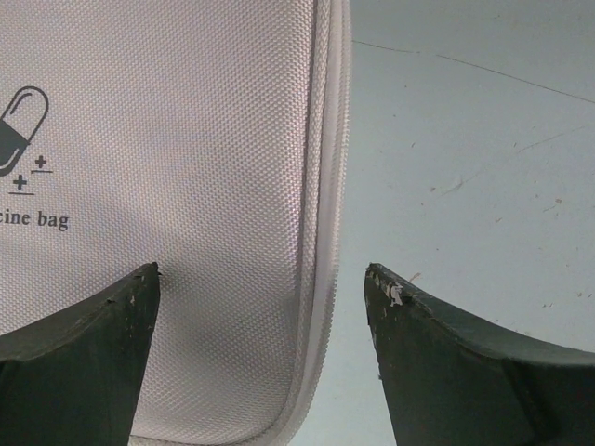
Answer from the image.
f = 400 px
**dist the spot at pixel (550, 313) to the spot at pixel (19, 45)? [centimeters]**
About 27.9 centimeters.

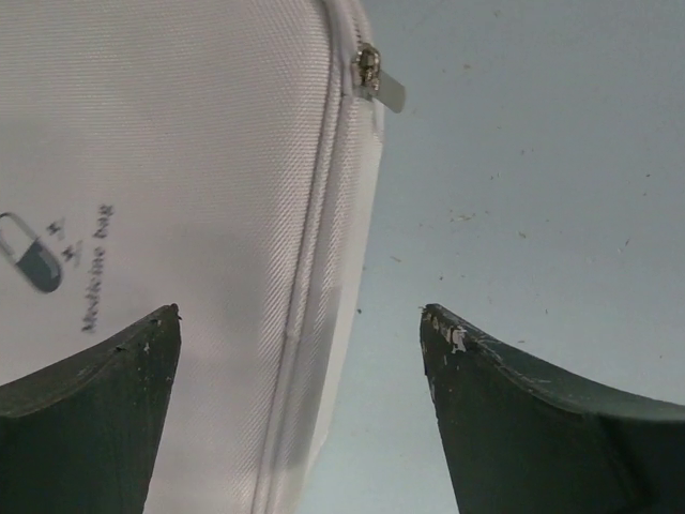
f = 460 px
**dist the spot at pixel (330, 154) to the spot at pixel (485, 343)? [centimeters]**
About 8.5 centimeters.

